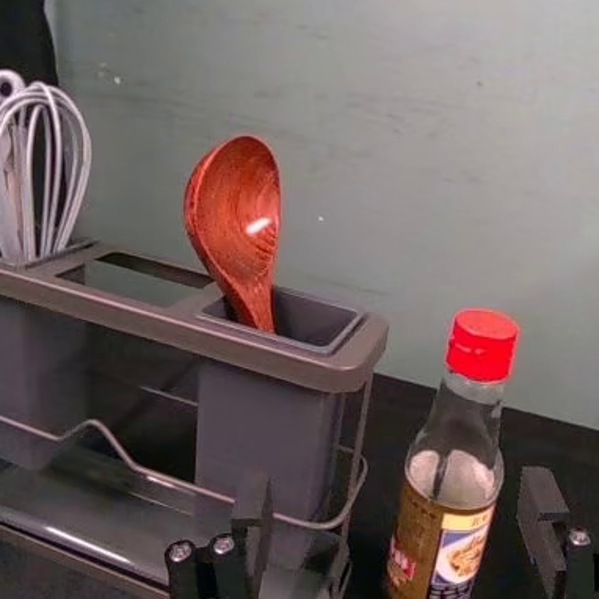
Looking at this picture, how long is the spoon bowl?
Approximately 7.5 cm

